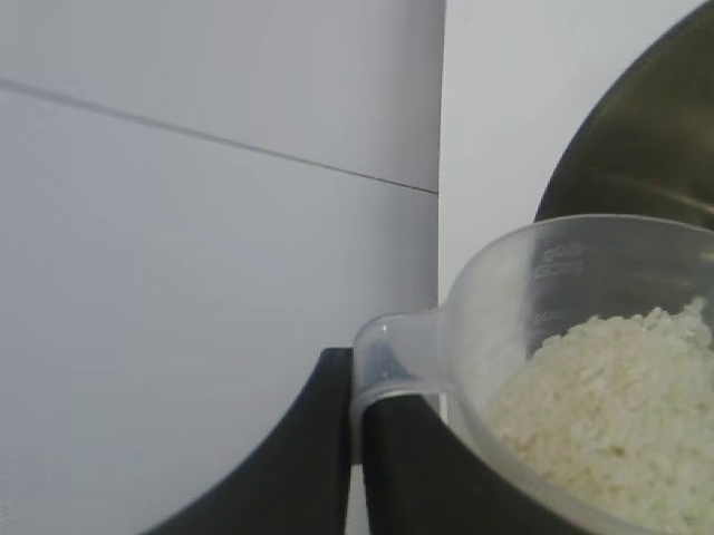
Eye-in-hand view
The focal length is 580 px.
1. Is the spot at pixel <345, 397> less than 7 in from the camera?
Yes
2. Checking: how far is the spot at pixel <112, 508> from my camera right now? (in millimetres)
It's roughly 387 mm from the lens.
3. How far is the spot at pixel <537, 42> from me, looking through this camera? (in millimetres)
386 mm or so.
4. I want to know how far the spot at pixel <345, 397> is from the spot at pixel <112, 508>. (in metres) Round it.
They're about 0.36 m apart.
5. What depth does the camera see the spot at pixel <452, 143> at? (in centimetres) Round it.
Estimated at 47 cm.
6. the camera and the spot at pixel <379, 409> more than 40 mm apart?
Yes
